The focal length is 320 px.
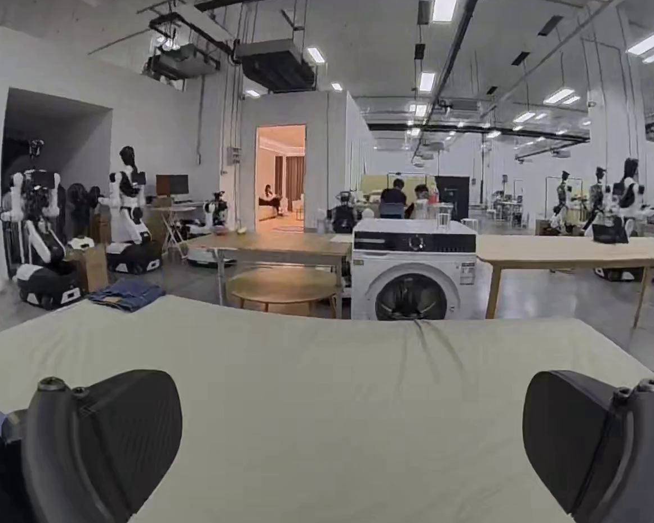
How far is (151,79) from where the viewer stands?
4.62 m

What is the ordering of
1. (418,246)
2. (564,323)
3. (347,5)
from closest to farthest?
(564,323), (418,246), (347,5)

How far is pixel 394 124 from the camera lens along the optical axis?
310.15 inches

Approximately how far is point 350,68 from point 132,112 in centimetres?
619.8

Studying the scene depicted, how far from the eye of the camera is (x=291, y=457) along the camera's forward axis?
0.51 metres

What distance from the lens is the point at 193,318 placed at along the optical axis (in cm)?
109.5

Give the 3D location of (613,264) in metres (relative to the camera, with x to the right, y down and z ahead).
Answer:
(1.430, 0.069, 1.181)

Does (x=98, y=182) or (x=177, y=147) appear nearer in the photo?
(x=98, y=182)

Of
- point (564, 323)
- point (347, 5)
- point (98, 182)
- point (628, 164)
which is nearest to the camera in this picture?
point (564, 323)

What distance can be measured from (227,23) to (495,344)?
686.9 centimetres

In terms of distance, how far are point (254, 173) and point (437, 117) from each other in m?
5.08

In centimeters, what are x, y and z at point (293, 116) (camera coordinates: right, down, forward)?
(-74.2, -298.3, 618.6)

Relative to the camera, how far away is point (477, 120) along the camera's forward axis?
295.82 inches

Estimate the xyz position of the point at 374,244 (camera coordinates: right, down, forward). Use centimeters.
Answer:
(21.9, -7.7, 145.7)

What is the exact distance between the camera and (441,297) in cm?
147.5

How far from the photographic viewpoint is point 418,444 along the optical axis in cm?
52.4

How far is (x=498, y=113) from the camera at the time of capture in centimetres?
730.7

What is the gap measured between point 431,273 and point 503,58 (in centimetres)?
910.7

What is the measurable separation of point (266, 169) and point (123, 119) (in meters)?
3.40

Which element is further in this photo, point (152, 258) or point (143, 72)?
point (143, 72)

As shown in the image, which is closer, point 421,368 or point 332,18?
point 421,368

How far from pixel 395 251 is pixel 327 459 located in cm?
106.3

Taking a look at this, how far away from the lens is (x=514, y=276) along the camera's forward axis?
3777 millimetres
